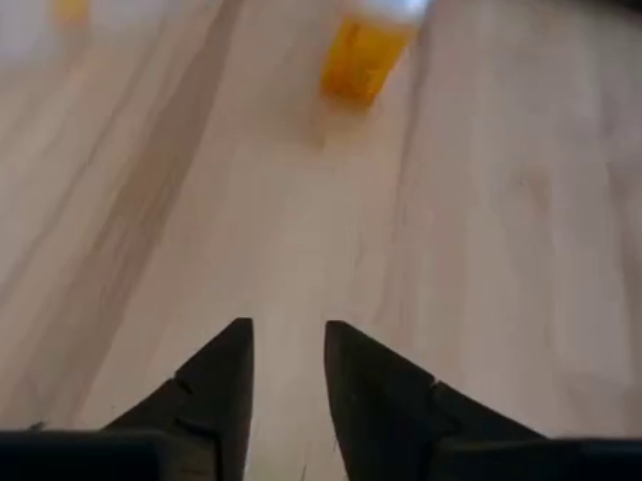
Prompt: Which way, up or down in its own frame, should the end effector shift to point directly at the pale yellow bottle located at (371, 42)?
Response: Up.

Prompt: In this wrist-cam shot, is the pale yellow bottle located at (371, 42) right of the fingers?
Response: Yes.

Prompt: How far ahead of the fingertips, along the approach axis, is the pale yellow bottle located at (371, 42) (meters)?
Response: 0.176 m.

